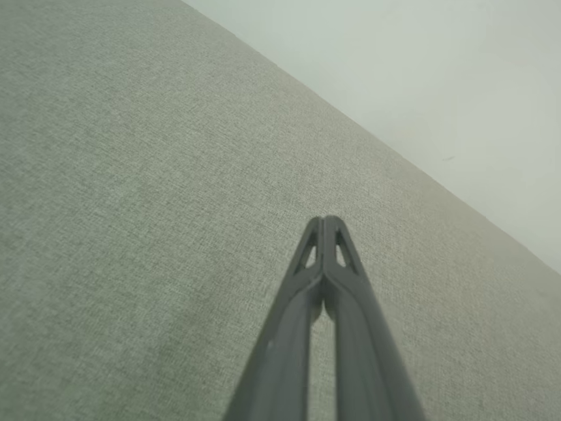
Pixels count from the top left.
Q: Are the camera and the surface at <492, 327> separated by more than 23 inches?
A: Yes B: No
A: B
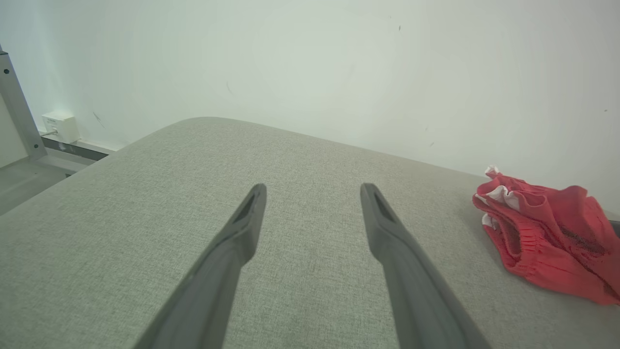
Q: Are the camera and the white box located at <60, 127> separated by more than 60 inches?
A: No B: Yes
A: A
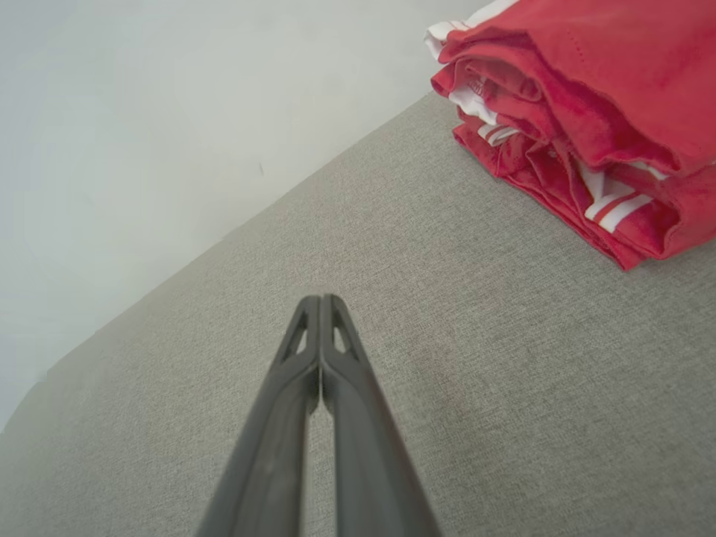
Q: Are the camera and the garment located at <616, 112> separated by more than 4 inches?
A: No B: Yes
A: B
